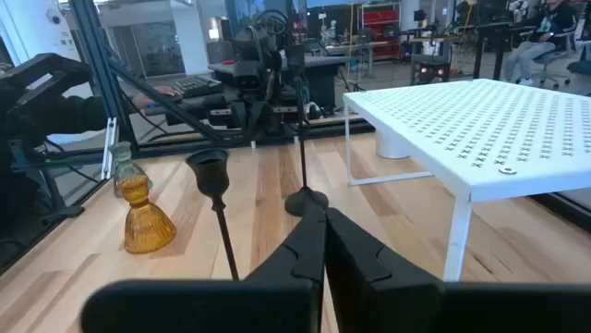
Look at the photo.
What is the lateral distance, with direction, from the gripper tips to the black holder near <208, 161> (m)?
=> 0.074 m to the left.
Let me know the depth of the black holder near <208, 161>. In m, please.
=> About 0.213 m.
